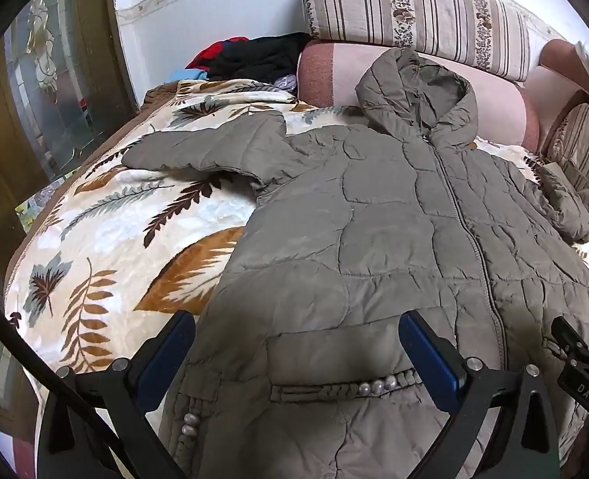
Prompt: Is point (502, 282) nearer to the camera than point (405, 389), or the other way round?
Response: point (405, 389)

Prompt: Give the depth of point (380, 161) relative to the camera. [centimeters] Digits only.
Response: 30.9

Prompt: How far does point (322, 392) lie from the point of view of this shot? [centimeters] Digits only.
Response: 13.2

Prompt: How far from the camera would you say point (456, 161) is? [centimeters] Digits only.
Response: 32.0

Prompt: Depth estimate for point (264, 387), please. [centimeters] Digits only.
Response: 13.8

